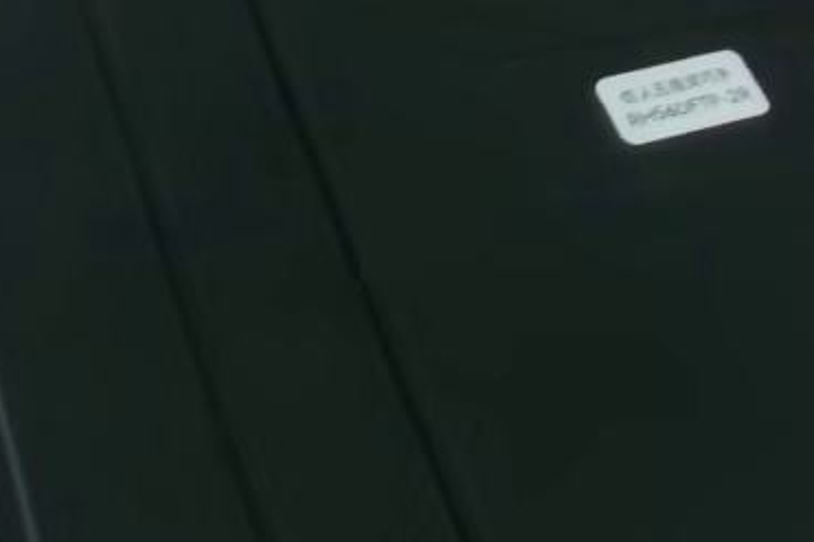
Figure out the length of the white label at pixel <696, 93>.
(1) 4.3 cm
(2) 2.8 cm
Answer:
(2)
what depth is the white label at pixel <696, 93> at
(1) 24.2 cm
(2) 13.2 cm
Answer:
(1)
